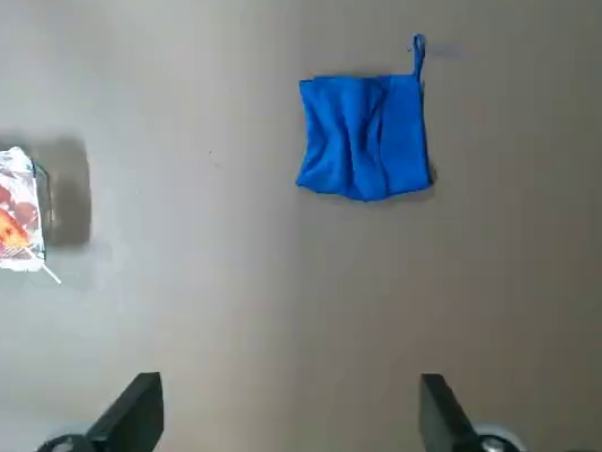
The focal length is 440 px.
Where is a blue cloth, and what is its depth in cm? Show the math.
Position in the image: (365, 154)
Edge pixels: (305, 121), (422, 116)
Apparent size = sqrt((422 - 305)**2 + (121 - 116)**2) = 117 px
Real size ~ 14.3 cm
Depth = focal length * real size / apparent size = 440 * 14.3 / 117 = 53.8 cm
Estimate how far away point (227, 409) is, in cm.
62.9
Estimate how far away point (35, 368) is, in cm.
63.3
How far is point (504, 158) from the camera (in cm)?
54.1
